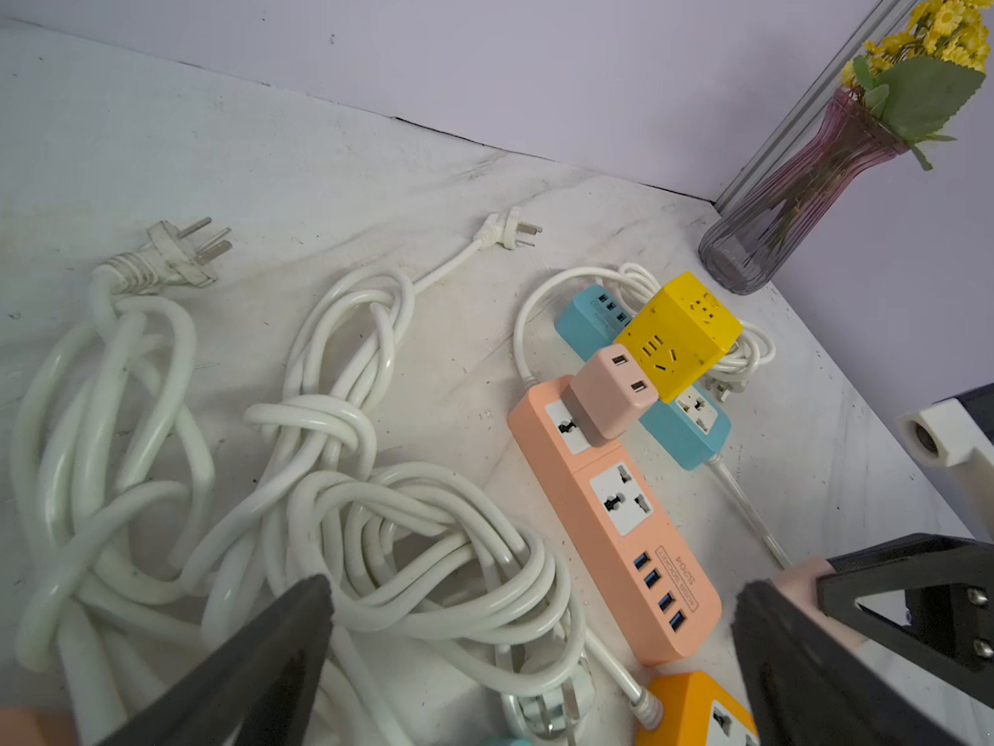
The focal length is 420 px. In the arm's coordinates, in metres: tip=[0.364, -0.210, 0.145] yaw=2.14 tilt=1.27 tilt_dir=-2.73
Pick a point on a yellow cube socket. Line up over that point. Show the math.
Yellow cube socket: pixel (683, 332)
Spot straight below the gripper: (412, 692)
Gap right in the picture ≈ 0.133 m
Gap up in the picture ≈ 0.191 m
Picture right, in the arm's axes = (cos(yaw), sin(yaw)) = (cos(2.14), sin(2.14)) = (-0.539, 0.842)
Picture up, in the arm's axes = (-sin(yaw), cos(yaw)) = (-0.842, -0.539)
Move = gap right × picture right + gap up × picture up = 0.133 × (-0.539, 0.842) + 0.191 × (-0.842, -0.539) = (-0.233, 0.009) m
Goal = tip + move = (0.364, -0.210) + (-0.233, 0.009) = (0.131, -0.201) m
Distance to move = √((-0.233)² + 0.009²) = 0.233 m
Lined up to begin with (within 0.02 m)? 0.233 ≥ 0.02, so no
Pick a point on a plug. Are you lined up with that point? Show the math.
Plug: pixel (165, 262)
Spot straight below the gripper: (412, 692)
Gap right in the picture ≈ -0.160 m
Gap up in the picture ≈ 0.147 m
Picture right, in the arm's axes = (cos(yaw), sin(yaw)) = (cos(2.14), sin(2.14)) = (-0.539, 0.842)
Picture up, in the arm's axes = (-sin(yaw), cos(yaw)) = (-0.842, -0.539)
Move = gap right × picture right + gap up × picture up = -0.160 × (-0.539, 0.842) + 0.147 × (-0.842, -0.539) = (-0.038, -0.214) m
Goal = tip + move = (0.364, -0.210) + (-0.038, -0.214) = (0.326, -0.424) m
Distance to move = √((-0.038)² + (-0.214)²) = 0.217 m
Lined up (within 0.02 m)? 0.217 ≥ 0.02, so no
